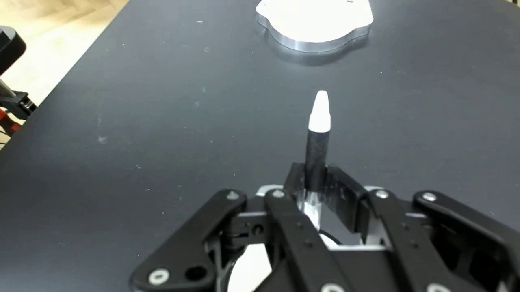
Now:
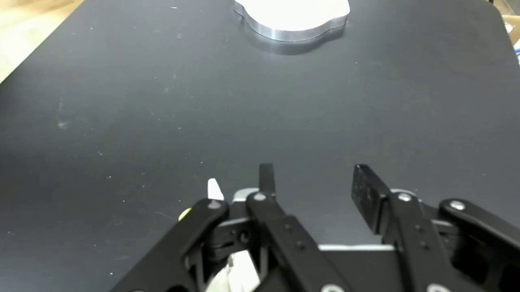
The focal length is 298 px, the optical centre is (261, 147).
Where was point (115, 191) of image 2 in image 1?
[154, 203]
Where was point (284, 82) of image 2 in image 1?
[310, 93]
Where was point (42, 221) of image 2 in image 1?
[89, 232]
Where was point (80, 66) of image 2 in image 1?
[115, 82]
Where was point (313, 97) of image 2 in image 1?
[339, 108]
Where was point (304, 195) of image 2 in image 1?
hidden
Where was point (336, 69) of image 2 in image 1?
[360, 79]
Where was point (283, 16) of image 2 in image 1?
[306, 27]
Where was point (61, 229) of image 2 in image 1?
[107, 240]
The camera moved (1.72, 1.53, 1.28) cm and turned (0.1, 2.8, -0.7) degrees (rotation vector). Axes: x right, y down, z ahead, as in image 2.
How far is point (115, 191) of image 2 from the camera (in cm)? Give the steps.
Same point in image 1: (154, 203)
Lens distortion: small
Corrected for the turn = (154, 203) rotated by (-0.1, -2.8, 0.7) degrees = (137, 203)
Parallax in x = 137 - 115 = 22 px
Pixels from centre = 137 - 261 = -124 px
Depth = (focal length × move right - pixels from centre × move ahead) / parallax = (298 × 1.72 - (-124) × 1.28) / 22 = (512.56 - (-158.72)) / 22 = 671.28 / 22 = 30.5 cm
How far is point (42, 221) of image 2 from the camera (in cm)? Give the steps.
Same point in image 1: (89, 232)
Lens distortion: small
Corrected for the turn = (89, 232) rotated by (-0.1, -2.8, 0.7) degrees = (68, 233)
Parallax in x = 68 - 42 = 26 px
Pixels from centre = 68 - 261 = -193 px
Depth = (focal length × move right - pixels from centre × move ahead) / parallax = (298 × 1.72 - (-193) × 1.28) / 26 = (512.56 - (-247.04)) / 26 = 759.6 / 26 = 29.2 cm
